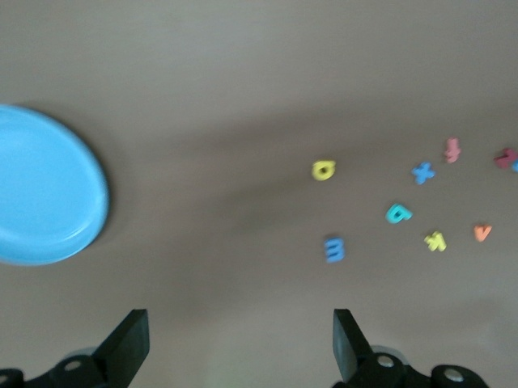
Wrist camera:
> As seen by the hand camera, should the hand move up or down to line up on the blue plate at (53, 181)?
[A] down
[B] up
[B] up
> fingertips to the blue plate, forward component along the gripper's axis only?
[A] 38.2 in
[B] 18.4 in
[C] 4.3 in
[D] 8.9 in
[D] 8.9 in
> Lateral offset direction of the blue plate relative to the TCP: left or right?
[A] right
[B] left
[B] left
